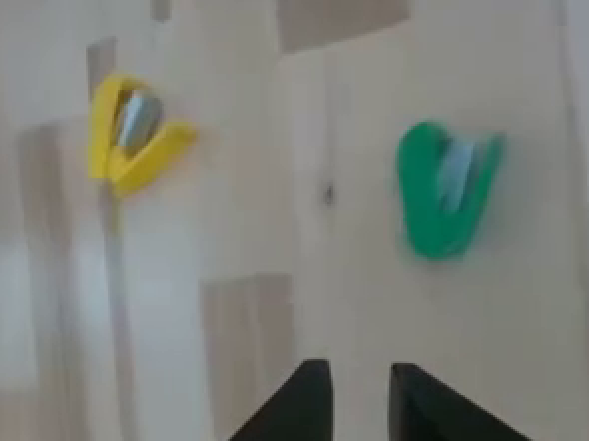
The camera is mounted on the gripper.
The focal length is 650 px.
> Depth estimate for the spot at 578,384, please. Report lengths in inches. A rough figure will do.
Close to 7 inches.
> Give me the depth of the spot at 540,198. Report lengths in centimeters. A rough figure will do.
19 centimeters from the camera.
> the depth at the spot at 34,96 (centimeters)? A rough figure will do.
I'd estimate 28 centimeters.
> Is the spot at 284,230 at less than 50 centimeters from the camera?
Yes
